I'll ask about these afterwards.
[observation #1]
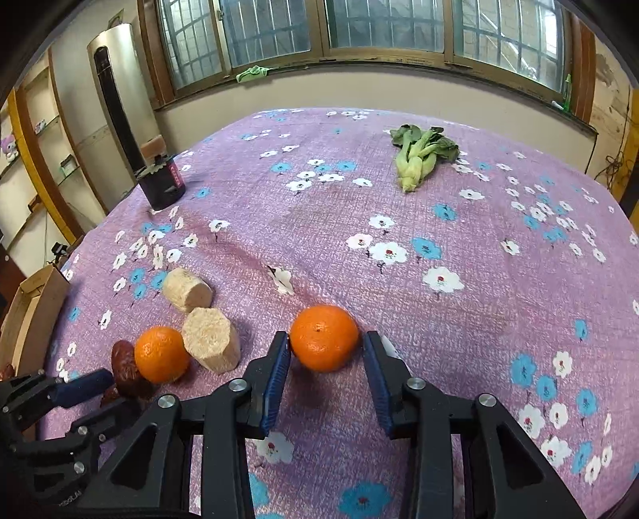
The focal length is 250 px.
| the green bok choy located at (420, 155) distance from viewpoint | 23 centimetres. |
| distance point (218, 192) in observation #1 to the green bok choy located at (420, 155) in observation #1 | 23 centimetres. |
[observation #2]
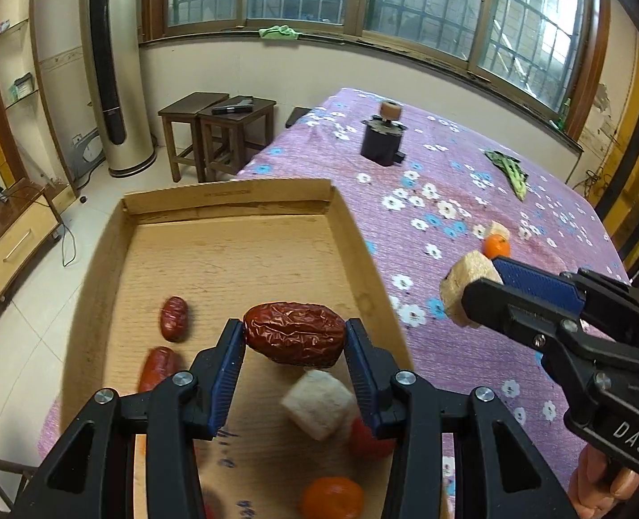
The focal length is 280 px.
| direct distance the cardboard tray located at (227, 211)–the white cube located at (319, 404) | 19 centimetres. |
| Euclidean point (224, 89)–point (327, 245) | 155 centimetres. |
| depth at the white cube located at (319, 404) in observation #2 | 13 centimetres. |
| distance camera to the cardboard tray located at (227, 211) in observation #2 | 25 centimetres. |
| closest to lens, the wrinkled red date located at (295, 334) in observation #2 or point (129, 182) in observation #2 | The wrinkled red date located at (295, 334) in observation #2. |
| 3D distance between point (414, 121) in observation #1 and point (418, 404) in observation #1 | 47 centimetres. |
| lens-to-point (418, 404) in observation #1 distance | 7 centimetres. |
